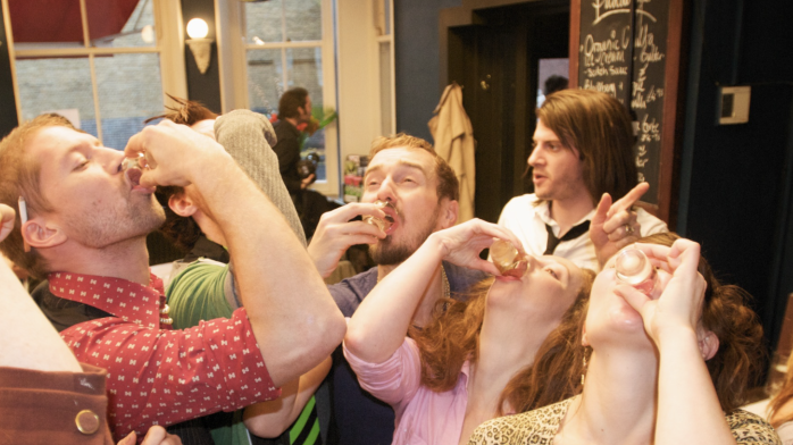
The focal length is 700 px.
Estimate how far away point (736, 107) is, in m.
3.084
